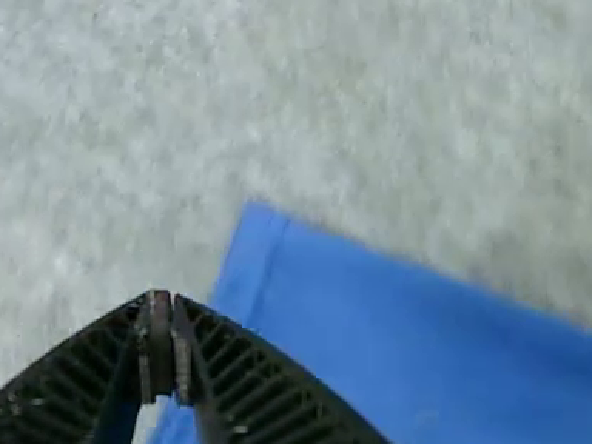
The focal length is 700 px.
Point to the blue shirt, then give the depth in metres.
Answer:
[464,421], 0.277 metres

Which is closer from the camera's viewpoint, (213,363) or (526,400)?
(213,363)

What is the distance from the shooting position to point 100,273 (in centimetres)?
27.2

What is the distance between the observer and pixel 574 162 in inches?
11.55

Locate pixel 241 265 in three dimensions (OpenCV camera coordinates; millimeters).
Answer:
(-21, 17, 275)

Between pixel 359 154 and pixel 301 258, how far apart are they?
1.87 inches

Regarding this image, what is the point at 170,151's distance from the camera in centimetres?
27.8

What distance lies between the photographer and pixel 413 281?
0.280 meters

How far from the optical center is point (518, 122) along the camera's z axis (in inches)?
11.50

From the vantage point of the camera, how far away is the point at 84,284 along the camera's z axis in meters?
0.271

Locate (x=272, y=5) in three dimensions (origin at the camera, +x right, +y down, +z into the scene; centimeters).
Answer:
(-1.0, -8.9, 28.7)

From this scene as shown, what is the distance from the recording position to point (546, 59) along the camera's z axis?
29.5 cm

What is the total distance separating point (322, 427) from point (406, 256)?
7.57 inches

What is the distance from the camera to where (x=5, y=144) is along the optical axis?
0.899 feet

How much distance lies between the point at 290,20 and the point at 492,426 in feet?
0.573

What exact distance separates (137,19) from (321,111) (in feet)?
0.280

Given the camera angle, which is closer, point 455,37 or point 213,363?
point 213,363
